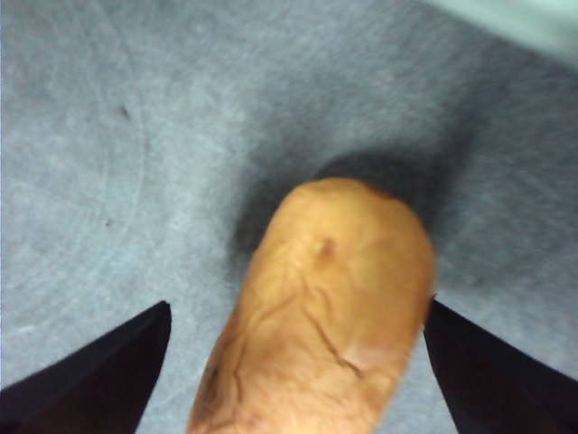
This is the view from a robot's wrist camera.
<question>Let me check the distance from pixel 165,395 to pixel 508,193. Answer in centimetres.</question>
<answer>~14.5 cm.</answer>
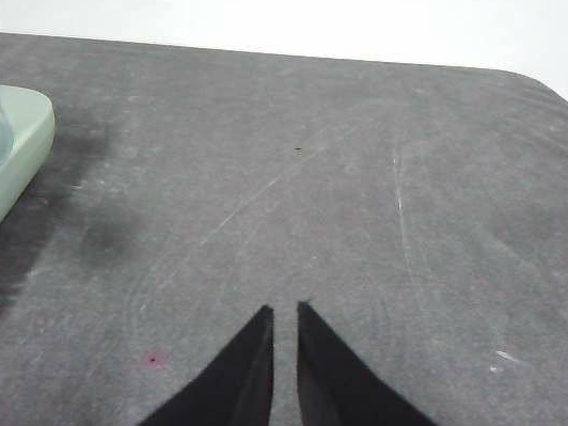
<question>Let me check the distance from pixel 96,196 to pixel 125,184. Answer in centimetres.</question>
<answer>~2.5 cm.</answer>
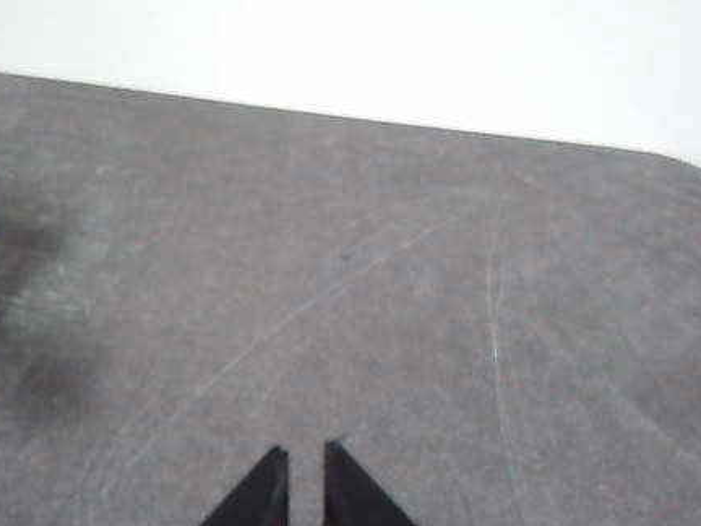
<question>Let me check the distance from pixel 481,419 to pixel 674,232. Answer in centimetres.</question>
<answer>~31.9 cm.</answer>
